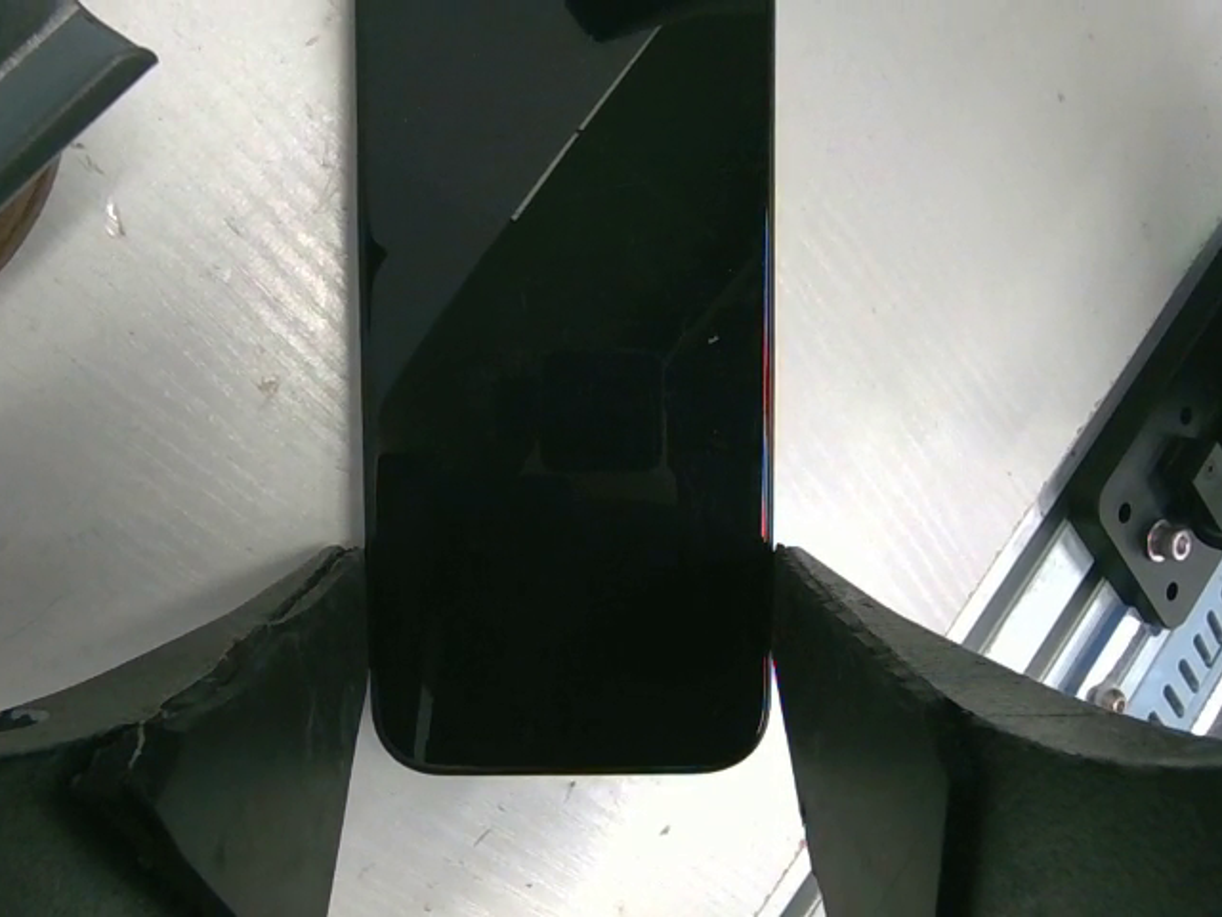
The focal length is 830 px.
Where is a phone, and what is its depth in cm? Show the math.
Position in the image: (568, 123)
Edge pixels: (363, 386), (768, 386)
Apparent span = 768 - 363 = 405 px
Real span ≈ 7.0 cm
Distance = focal length * real span / apparent span = 830 * 7.0 / 405 = 14.3 cm
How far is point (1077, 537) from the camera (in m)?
0.253
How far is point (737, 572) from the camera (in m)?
0.148
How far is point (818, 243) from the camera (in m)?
0.193
